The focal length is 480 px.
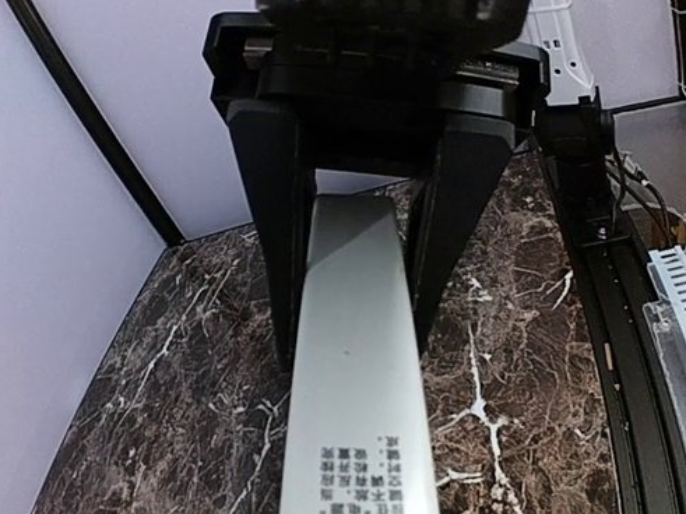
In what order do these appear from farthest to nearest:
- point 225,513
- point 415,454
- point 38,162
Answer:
point 38,162
point 225,513
point 415,454

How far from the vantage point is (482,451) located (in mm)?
368

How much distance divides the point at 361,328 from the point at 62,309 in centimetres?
75.3

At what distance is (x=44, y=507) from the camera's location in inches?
19.86

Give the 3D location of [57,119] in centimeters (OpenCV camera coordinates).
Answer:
(-52.5, -25.9, 75.6)

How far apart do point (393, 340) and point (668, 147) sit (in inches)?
25.45

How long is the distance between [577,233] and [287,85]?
0.467 metres

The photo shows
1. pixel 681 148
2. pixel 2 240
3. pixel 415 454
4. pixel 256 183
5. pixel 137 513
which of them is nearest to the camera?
pixel 415 454

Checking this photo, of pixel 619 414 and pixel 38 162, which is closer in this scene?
pixel 619 414

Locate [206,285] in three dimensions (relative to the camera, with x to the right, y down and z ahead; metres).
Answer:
(-0.221, 0.045, 0.752)

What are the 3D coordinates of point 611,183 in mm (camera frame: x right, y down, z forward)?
(332, -94, 527)

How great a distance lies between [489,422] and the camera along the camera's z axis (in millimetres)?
386

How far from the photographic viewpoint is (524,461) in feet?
1.130

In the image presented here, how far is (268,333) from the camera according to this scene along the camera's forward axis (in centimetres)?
59.8

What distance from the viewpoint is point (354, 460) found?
0.083 m

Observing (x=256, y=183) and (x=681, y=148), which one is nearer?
(x=256, y=183)

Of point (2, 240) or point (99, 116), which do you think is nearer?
point (2, 240)

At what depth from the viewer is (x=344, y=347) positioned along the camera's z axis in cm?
10.7

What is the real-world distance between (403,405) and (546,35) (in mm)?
437

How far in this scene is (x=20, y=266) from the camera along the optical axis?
2.087 ft

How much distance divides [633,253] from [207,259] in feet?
2.167

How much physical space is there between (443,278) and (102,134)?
89.8 cm

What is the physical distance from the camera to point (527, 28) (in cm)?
40.6
